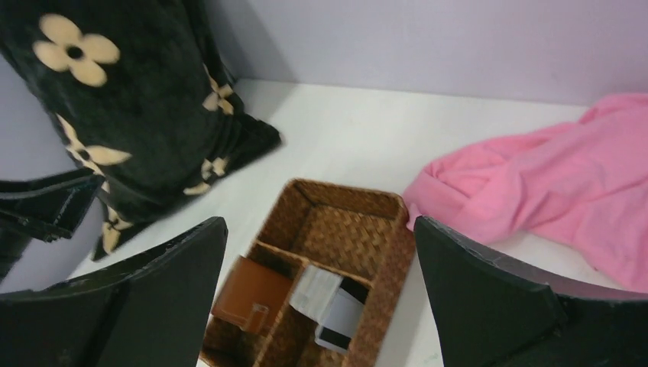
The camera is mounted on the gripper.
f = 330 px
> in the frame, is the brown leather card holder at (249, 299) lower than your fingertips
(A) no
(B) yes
(B) yes
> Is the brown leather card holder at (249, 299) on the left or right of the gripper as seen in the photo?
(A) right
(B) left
(B) left
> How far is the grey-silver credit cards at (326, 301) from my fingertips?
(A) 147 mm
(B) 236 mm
(B) 236 mm
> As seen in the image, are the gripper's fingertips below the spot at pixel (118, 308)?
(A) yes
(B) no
(B) no
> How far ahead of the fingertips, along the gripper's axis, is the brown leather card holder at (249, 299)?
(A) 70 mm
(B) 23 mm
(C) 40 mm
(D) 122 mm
(A) 70 mm
